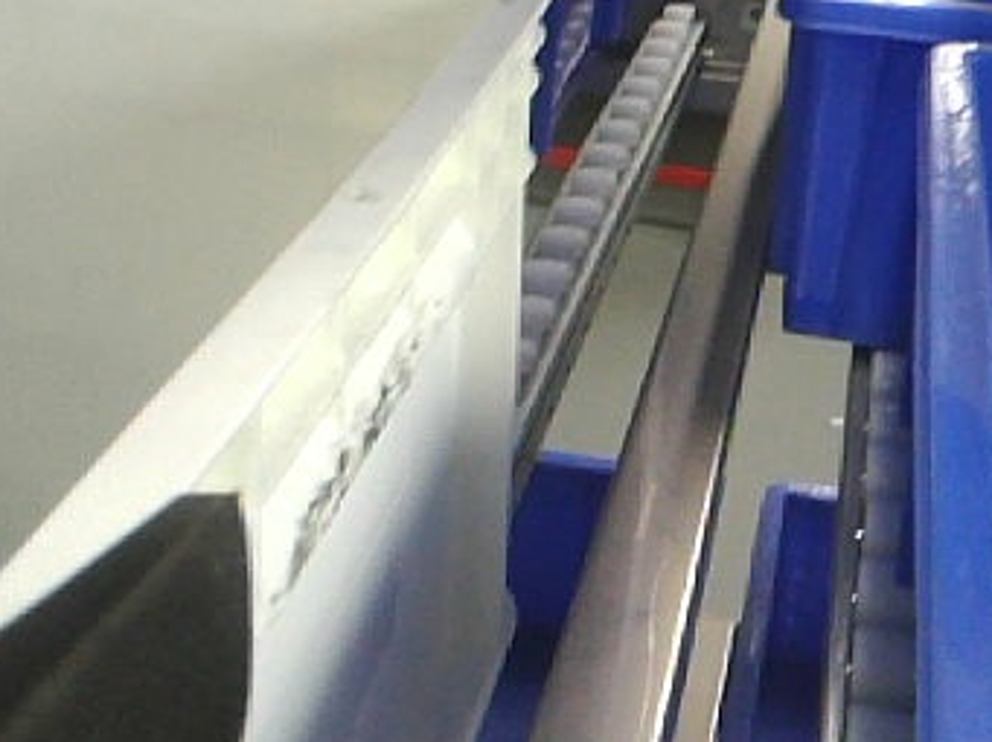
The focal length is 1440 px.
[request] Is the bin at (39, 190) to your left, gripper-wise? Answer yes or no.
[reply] yes
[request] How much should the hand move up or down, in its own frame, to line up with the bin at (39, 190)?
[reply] 85 millimeters down
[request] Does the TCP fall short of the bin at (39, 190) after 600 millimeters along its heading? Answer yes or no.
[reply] no
